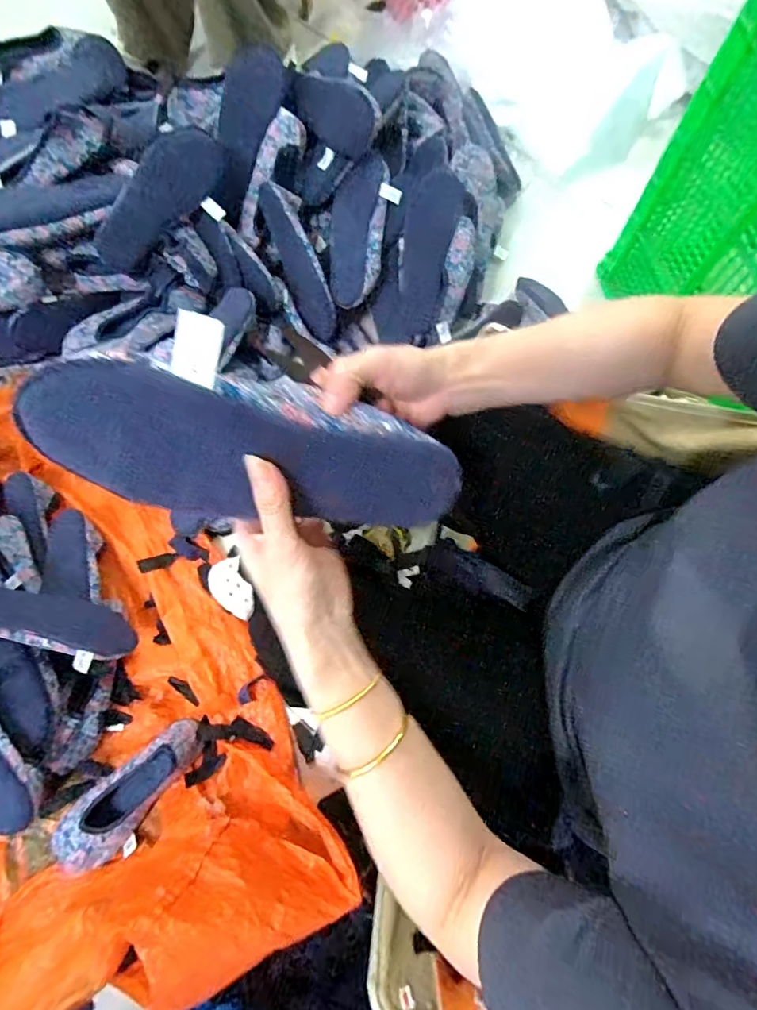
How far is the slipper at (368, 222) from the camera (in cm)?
86.3
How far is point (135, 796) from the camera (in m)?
0.702
